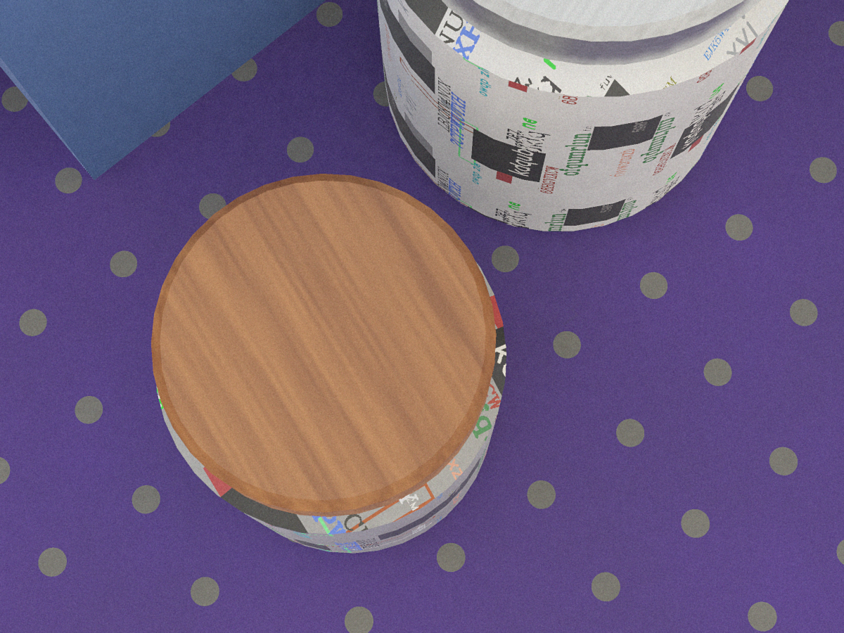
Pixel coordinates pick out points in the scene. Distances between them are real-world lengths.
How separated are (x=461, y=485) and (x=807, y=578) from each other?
0.330ft

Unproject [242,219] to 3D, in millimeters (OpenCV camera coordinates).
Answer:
(-34, -18, 270)

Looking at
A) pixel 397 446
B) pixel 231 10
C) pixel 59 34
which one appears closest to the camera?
pixel 397 446

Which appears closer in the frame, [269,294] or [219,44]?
[269,294]

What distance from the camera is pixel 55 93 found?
1.059ft

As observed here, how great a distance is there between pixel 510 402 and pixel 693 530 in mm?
55

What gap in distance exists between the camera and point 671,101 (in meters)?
0.282

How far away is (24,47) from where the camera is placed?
0.976ft

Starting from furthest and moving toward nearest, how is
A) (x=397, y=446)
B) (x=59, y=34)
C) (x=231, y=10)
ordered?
(x=231, y=10), (x=59, y=34), (x=397, y=446)

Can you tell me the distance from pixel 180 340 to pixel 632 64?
9.8 cm

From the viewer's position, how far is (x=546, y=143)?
0.301 metres

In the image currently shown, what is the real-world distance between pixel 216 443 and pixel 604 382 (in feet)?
0.429

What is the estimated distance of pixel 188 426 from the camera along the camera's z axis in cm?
26.2

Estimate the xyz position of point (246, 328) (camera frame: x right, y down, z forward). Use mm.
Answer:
(-32, 2, 266)

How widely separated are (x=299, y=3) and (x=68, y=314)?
0.327 feet

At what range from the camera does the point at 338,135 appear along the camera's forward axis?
377 millimetres

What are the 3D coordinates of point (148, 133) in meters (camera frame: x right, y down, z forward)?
(-0.071, -0.047, 0.375)

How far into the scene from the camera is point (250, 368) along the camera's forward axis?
26.4cm

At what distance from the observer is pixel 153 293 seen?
0.368 meters

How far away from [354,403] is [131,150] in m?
0.143

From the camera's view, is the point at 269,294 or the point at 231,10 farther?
the point at 231,10

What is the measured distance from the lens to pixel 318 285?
267mm
